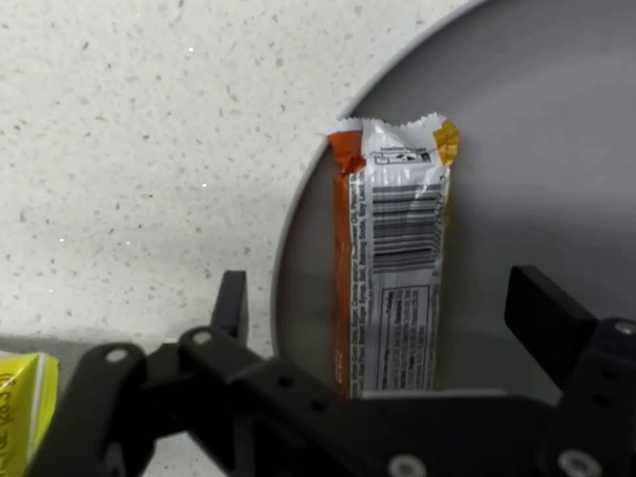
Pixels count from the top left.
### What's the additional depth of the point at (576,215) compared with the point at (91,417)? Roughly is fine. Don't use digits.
Five inches.

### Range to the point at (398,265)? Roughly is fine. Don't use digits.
Seven inches.

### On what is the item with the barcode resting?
The item with the barcode is resting on a grey, round-edged plate or tray.

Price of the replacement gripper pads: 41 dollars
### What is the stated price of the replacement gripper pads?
41 dollars

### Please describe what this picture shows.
The picture shows a wrapped item with a barcode on a grey, round-edged surface above a speckled white countertop, with black gripper parts in the foreground and part of a yellow package at the lower left.

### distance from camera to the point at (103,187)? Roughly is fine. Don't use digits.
Eight inches.

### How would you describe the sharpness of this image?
The image is somewhat soft, and the small printed text is difficult to read.

